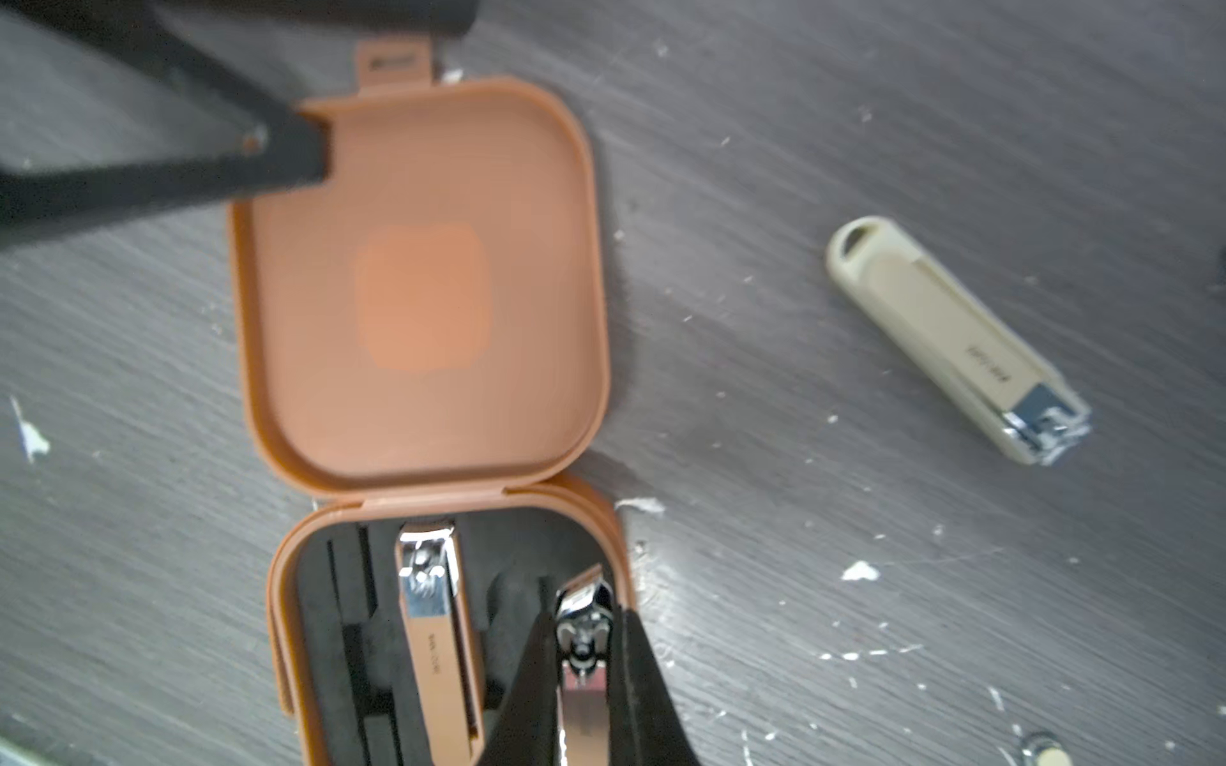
Roughly where is the small chrome clipper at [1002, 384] relative to the camera, in m? Use x right, y down, z forward for the axes and give x, y, z.
=> (0.112, 0.000, 0.118)
